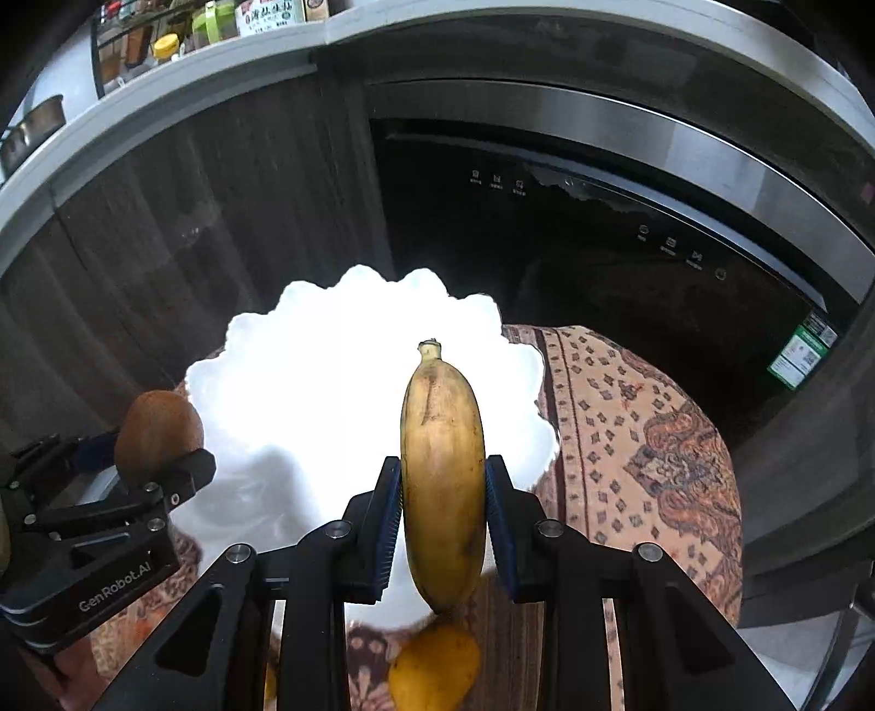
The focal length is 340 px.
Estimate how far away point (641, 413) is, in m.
0.259
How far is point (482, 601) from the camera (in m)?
0.186
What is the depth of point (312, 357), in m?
0.290
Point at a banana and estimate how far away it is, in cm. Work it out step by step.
Pixel: (442, 428)
Edge pixels: (402, 477), (484, 474)
Span in pixels = √((484 - 402)² + (477 - 474)²) = 82 px
Real span ≈ 2.7 cm
Depth = focal length · real span / span in pixels = 340 · 2.7 / 82 = 11.2 cm
